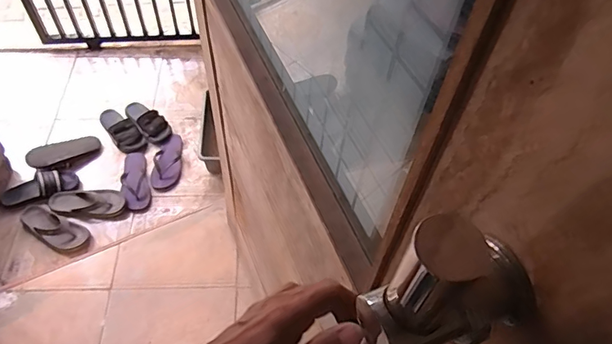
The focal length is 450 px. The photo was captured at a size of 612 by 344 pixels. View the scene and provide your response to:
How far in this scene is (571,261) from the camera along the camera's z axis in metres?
0.167

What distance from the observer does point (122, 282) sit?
4.942 ft

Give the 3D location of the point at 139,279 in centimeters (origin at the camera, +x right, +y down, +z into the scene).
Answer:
(-56.3, 36.2, 153.0)

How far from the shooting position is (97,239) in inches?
65.16

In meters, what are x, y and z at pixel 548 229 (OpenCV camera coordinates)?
(0.093, 0.022, 0.173)

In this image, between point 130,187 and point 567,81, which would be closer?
point 567,81

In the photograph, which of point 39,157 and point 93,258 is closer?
point 93,258

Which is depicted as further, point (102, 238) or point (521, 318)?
point (102, 238)

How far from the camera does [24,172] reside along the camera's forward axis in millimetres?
1968

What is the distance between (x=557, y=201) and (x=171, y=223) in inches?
62.20

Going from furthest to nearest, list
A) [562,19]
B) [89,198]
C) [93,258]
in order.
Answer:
1. [89,198]
2. [93,258]
3. [562,19]

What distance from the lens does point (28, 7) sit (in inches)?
84.47

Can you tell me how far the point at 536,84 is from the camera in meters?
0.159

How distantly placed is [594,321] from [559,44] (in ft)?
0.325

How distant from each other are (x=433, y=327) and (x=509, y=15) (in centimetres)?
12.3

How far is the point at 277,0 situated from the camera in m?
2.530

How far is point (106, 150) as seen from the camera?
1.850m

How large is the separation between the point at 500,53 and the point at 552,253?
8.0 centimetres

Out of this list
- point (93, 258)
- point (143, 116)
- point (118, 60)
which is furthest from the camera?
point (118, 60)

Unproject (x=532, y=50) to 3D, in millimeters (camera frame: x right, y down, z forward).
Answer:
(78, -42, 156)

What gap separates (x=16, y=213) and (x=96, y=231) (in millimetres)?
312

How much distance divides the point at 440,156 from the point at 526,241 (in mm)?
59

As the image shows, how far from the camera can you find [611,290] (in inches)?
6.03
